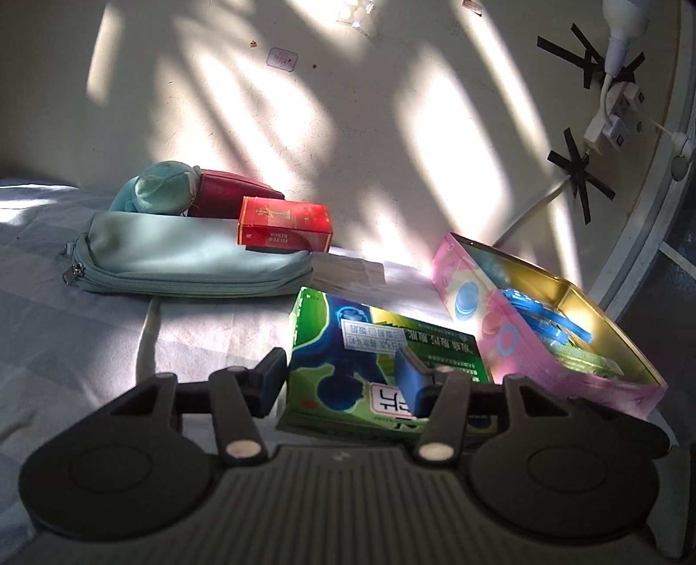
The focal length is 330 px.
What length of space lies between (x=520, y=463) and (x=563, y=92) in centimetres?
55.0

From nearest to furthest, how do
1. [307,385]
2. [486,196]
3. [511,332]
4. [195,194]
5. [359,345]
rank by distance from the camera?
[307,385], [359,345], [511,332], [195,194], [486,196]

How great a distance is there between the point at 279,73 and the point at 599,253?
703 mm

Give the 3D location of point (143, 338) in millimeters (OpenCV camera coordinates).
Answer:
(-136, 38, 186)

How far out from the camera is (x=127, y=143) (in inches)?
12.52

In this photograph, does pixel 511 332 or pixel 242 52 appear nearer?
pixel 511 332

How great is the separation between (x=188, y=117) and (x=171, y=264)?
0.691 feet

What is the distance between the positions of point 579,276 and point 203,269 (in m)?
0.712

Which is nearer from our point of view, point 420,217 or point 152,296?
point 152,296

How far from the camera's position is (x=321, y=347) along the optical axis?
15.2 centimetres

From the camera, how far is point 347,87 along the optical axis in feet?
1.110

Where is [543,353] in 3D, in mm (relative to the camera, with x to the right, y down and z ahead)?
(155, 57, 221)

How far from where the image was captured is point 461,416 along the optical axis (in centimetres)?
7.4

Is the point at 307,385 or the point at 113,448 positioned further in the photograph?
the point at 307,385

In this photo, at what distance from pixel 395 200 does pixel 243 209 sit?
218mm

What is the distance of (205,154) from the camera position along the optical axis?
13.88 inches

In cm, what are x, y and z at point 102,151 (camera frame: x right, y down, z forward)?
(-32.1, -17.2, 31.3)

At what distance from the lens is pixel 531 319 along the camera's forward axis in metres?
0.348

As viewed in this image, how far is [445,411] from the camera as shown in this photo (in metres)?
0.077

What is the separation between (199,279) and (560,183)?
0.549 metres

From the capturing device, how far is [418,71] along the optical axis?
33.6 cm

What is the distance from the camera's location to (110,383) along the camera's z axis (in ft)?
0.483

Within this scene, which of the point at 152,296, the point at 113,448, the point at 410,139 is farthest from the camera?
the point at 410,139
